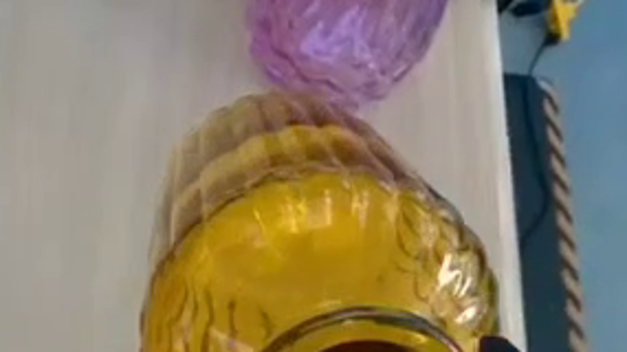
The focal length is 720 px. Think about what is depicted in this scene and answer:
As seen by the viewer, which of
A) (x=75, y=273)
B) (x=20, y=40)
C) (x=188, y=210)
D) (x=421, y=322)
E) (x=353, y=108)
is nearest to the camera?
(x=421, y=322)

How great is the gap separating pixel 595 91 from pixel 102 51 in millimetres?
1545

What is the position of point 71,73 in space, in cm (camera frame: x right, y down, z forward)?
(-8.4, -3.5, 26.2)

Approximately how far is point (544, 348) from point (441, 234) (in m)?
1.36

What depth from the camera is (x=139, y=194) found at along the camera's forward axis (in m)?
0.26

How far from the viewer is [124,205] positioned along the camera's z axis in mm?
252

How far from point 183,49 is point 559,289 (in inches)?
50.62

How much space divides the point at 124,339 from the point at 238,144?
125 mm

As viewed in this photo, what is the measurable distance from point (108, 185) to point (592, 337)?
4.493 ft

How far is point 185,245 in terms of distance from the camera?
111 mm

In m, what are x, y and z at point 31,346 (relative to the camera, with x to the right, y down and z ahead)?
(-0.089, 0.054, 0.229)

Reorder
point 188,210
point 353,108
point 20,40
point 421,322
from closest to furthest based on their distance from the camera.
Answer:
1. point 421,322
2. point 188,210
3. point 20,40
4. point 353,108

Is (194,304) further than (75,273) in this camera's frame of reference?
No

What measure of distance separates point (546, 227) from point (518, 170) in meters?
0.13

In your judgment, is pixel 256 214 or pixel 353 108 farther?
pixel 353 108

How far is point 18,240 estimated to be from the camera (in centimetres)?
23.8

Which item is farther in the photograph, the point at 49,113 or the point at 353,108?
the point at 353,108

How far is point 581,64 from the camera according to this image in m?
1.64

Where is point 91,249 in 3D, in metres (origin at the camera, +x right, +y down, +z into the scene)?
(-0.074, 0.025, 0.244)

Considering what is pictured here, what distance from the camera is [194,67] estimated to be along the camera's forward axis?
277 millimetres

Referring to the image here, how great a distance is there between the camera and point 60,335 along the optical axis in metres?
0.23

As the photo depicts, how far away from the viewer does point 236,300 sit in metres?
0.11

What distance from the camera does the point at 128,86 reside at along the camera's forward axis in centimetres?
26.7
